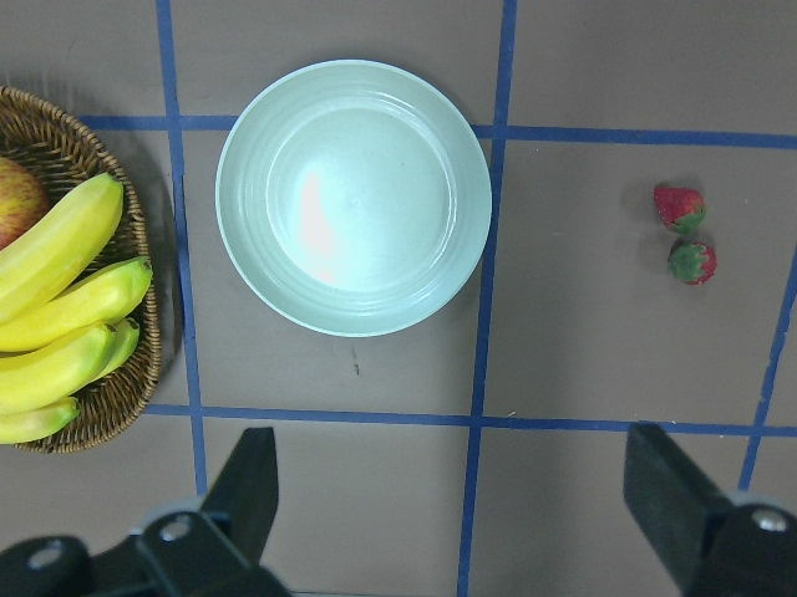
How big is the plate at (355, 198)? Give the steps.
Actual span ~ 19.6 cm
Opposite edges: (353, 60), (353, 336)
Span in pixels = 336 - 60 = 276 px
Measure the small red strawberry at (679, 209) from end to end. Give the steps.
Actual span ~ 3.2 cm
Opposite edges: (679, 188), (679, 233)
Span in pixels = 233 - 188 = 45 px
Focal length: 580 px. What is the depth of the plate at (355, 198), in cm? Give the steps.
Distance from the camera = focal length * actual span / span in pixels = 580 * 19.6 / 276 = 41.2 cm
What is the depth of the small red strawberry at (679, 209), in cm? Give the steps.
Distance from the camera = focal length * actual span / span in pixels = 580 * 3.2 / 45 = 41.2 cm
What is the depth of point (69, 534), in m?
0.54
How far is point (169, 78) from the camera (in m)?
0.42
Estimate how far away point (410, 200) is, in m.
0.43
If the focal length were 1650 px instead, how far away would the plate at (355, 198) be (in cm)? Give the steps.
Distance from the camera = focal length * actual span / span in pixels = 1650 * 19.6 / 276 = 117.2 cm
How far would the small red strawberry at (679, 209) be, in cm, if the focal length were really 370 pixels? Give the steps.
Distance from the camera = focal length * actual span / span in pixels = 370 * 3.2 / 45 = 26.3 cm
